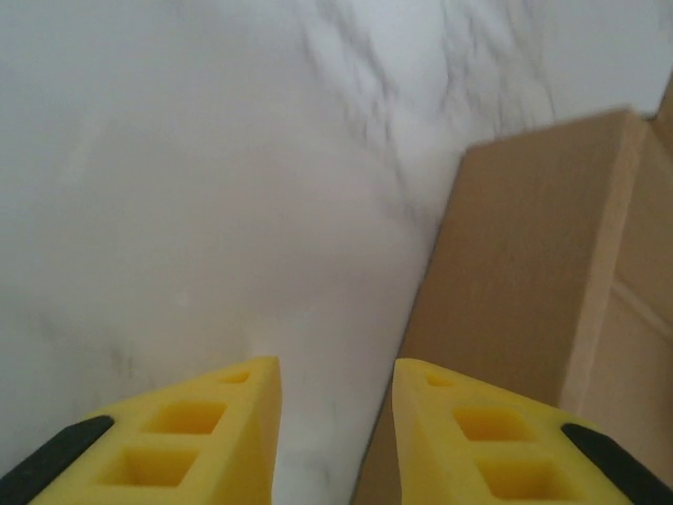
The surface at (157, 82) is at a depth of 3.4 in.
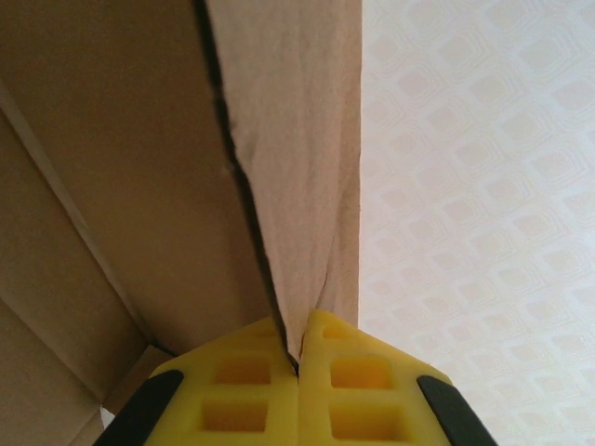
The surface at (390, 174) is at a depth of 16.5 in.
